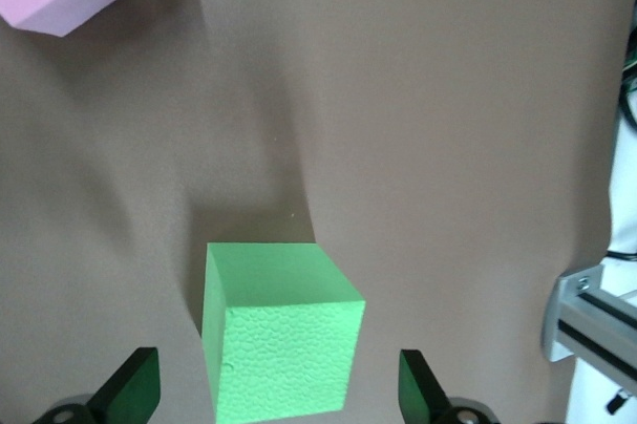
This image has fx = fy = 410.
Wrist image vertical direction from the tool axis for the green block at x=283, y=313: Up.
